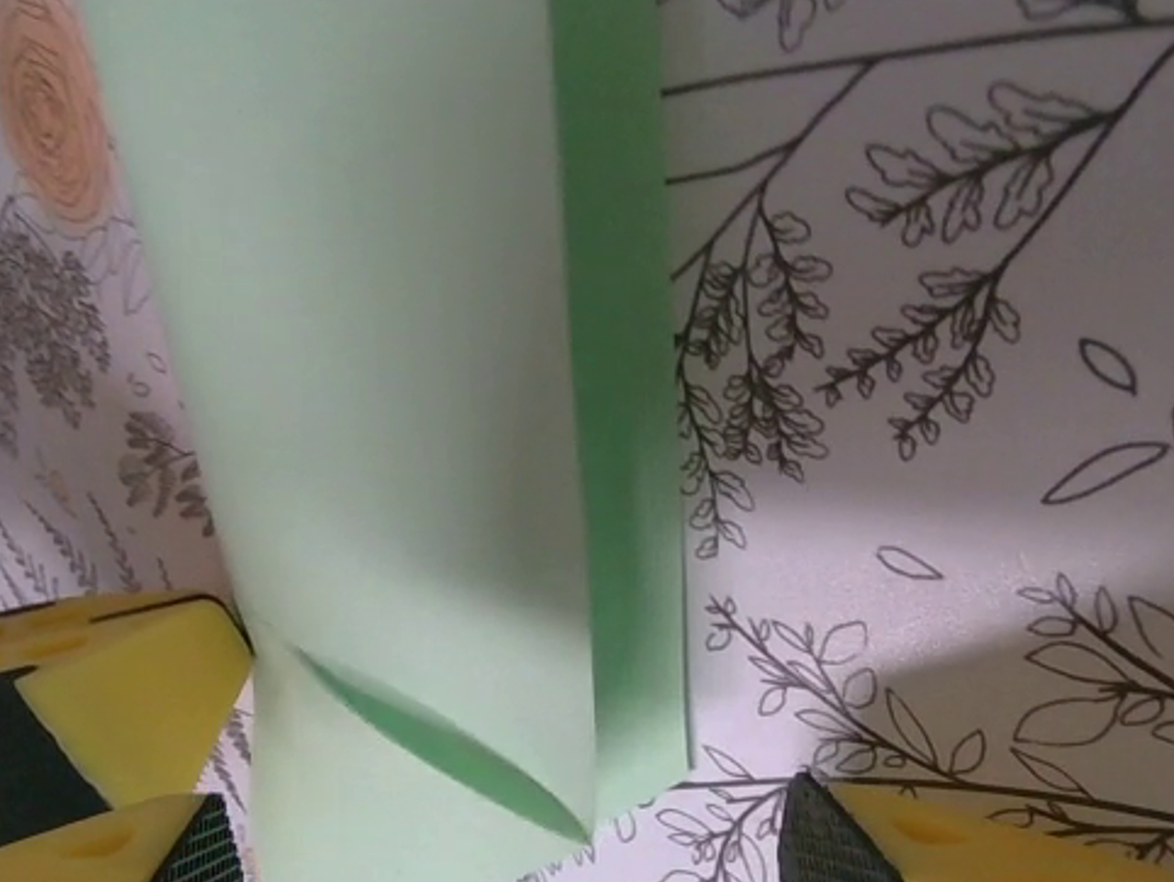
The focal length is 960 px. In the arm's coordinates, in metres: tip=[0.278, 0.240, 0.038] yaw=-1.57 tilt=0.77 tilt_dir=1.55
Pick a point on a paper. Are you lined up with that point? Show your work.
Paper: pixel (415, 310)
Spot straight below the gripper: (628, 738)
Offset right in the image ≈ -0.027 m
Offset up in the image ≈ 0.045 m
Image right, in the arm's axes = (cos(yaw), sin(yaw)) = (cos(-1.57), sin(-1.57)) = (0.001, -1.000)
Image up, in the arm's axes = (-sin(yaw), cos(yaw)) = (1.000, 0.001)
Move = offset right · image right + offset up · image up = -0.027 · (0.001, -1.000) + 0.045 · (1.000, 0.001) = (0.045, 0.027) m
Goal = tip + move = (0.278, 0.240) + (0.045, 0.027) = (0.323, 0.267) m
Distance to move = √(0.045² + 0.027²) = 0.052 m
Lined up (within 0.02 m)? 0.052 ≥ 0.02, so no
